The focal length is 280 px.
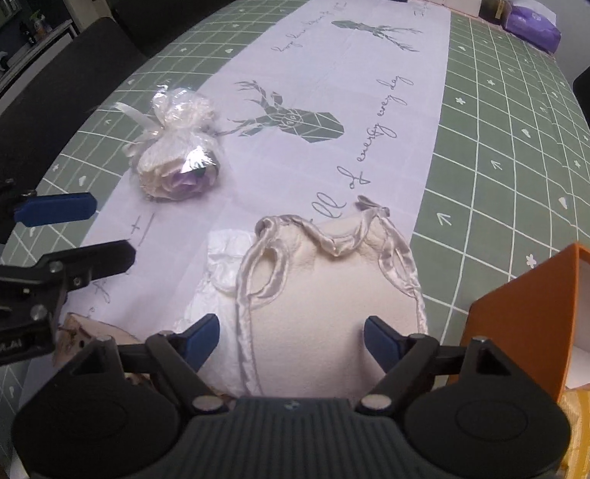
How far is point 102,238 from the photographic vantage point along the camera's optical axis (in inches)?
9.70

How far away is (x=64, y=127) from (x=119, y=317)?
356mm

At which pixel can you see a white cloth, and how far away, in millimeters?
(217,278), 179 millimeters

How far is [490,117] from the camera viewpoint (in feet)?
0.896

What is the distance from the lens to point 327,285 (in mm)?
165

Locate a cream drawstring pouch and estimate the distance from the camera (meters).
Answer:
(320, 301), 0.160 meters

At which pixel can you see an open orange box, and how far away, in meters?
(527, 316), 0.108 meters

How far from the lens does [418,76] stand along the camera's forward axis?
1.014ft

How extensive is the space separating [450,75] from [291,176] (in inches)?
11.27

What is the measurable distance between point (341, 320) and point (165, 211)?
188mm

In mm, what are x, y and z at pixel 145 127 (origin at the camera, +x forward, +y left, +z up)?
(218, 132, 102)

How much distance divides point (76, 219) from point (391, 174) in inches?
9.97

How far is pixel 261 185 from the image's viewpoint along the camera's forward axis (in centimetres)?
25.1

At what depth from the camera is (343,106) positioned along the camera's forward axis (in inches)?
11.30

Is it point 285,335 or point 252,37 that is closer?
point 285,335

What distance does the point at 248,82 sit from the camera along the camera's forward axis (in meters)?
0.322

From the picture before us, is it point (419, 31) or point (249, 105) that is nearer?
point (249, 105)

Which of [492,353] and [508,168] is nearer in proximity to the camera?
[492,353]

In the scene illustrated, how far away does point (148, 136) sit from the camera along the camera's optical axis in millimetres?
223

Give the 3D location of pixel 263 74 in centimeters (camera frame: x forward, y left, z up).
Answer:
(32.8, 4.0, 21.4)
